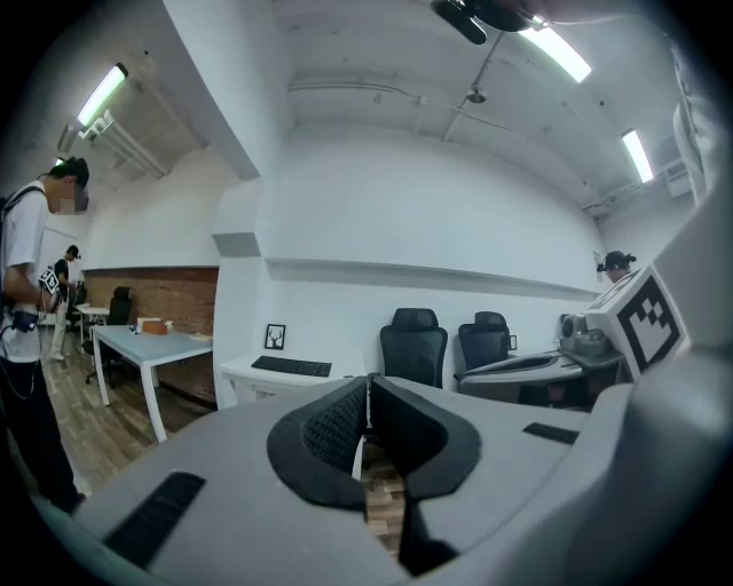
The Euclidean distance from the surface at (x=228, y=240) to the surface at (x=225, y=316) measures 0.59 m.
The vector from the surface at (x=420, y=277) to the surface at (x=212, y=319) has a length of 1.98 m.
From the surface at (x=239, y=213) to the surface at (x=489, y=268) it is 2.10 m.
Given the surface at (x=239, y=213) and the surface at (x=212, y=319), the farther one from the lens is the surface at (x=212, y=319).
